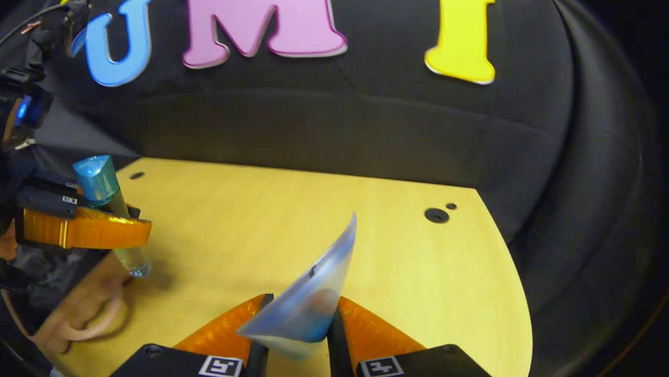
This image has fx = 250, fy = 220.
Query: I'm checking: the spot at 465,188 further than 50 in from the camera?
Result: No
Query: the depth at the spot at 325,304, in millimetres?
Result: 98 mm
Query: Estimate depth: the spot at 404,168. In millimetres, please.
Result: 577 mm
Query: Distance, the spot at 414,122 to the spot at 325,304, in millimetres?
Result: 485 mm
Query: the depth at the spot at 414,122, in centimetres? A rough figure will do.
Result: 49 cm
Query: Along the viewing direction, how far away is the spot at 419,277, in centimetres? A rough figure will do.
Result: 34 cm
